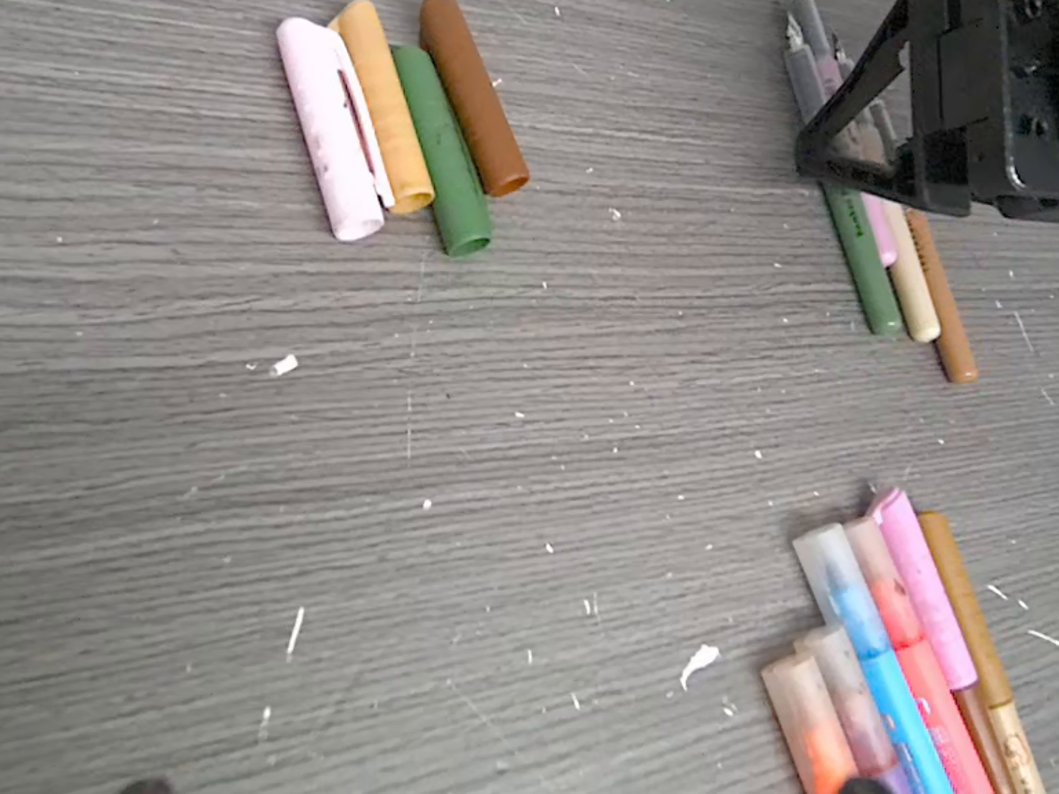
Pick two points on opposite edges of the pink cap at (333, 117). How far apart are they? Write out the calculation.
Real size: about 6.0 cm
Opposite edges: (304, 18), (369, 234)
Size in pixels = sqrt((369 - 304)^2 + (234 - 18)^2) = 226 px
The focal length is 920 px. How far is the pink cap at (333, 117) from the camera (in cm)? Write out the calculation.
Depth = focal length * real size / size in pixels = 920 * 6.0 / 226 = 24.4 cm
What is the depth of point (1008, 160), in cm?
25.4
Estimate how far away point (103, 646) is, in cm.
18.7
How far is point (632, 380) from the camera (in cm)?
27.6
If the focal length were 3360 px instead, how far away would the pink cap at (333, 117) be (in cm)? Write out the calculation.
Depth = focal length * real size / size in pixels = 3360 * 6.0 / 226 = 89.2 cm
